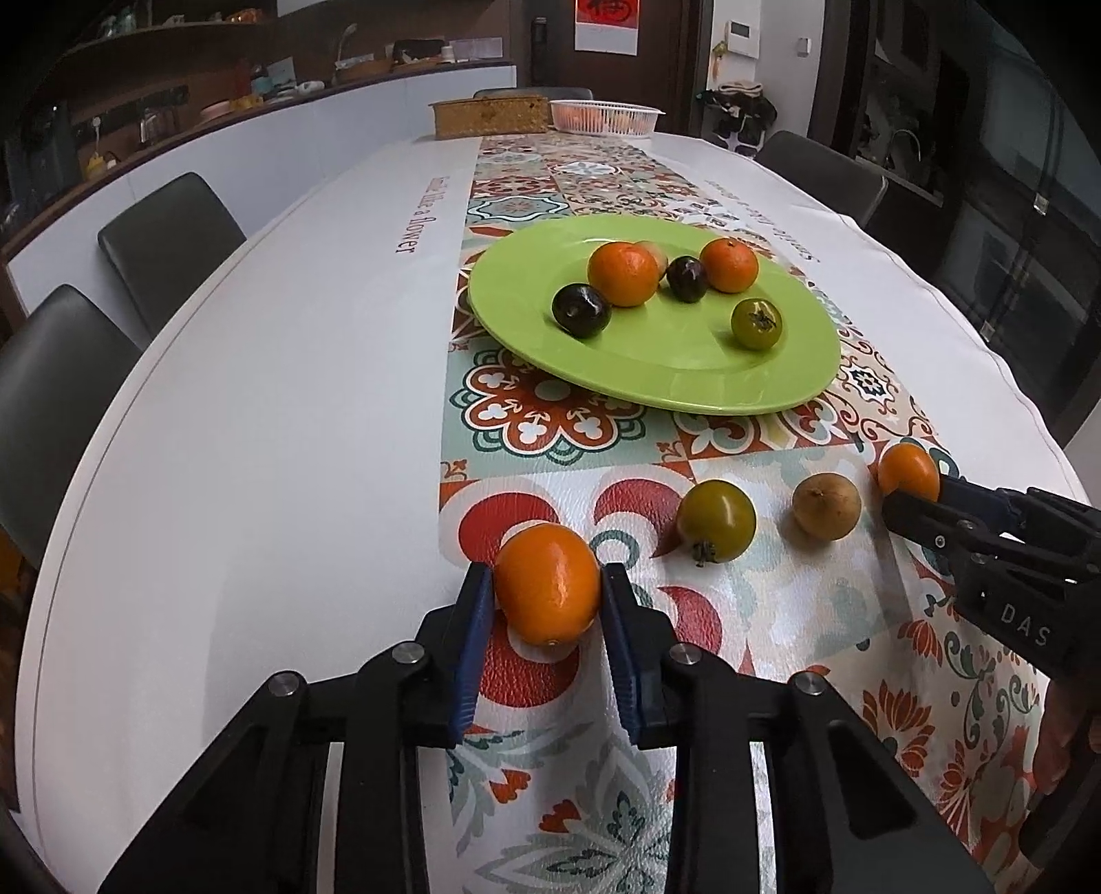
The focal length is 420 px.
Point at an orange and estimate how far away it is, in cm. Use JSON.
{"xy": [548, 592], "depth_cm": 10.7}
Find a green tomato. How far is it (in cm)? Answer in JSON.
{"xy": [716, 521], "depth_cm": 12.5}
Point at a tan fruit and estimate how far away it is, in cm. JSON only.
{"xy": [826, 507], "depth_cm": 12.9}
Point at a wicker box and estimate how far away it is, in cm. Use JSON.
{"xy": [489, 117], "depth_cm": 69.2}
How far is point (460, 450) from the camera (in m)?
0.171
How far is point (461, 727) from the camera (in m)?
0.067
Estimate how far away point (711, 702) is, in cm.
6.1
